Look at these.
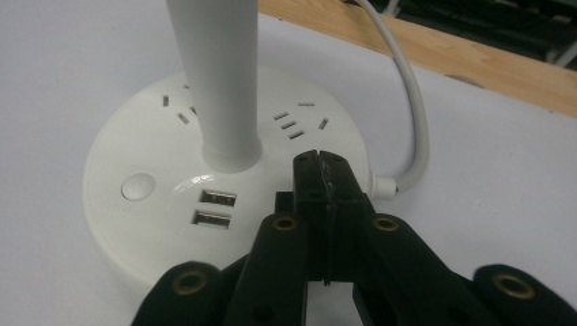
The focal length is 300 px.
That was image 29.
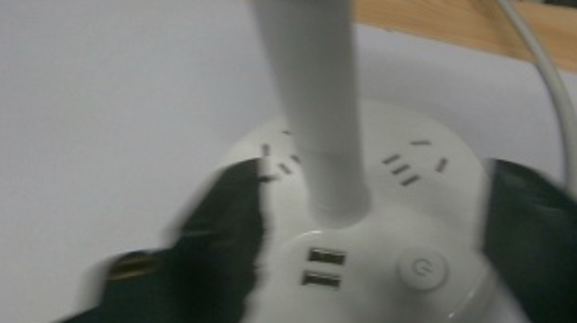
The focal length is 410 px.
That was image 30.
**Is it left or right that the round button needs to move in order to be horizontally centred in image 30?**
Left

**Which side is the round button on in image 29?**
Left

